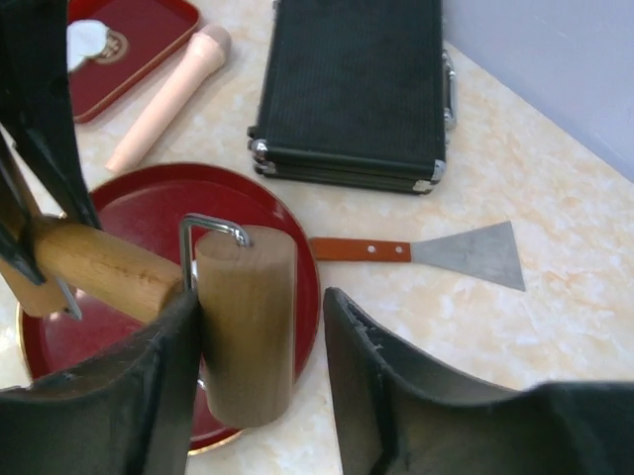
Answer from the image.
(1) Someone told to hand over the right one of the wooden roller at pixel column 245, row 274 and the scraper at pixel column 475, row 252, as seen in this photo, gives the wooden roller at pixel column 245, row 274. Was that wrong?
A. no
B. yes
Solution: B
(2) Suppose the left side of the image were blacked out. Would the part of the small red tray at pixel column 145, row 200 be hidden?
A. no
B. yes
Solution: B
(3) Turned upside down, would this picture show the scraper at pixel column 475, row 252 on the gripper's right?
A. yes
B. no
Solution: B
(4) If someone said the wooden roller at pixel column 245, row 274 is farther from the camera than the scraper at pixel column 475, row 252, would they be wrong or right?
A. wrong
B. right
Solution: A
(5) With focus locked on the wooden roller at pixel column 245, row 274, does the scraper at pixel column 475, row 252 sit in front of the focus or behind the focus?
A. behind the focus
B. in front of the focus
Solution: A
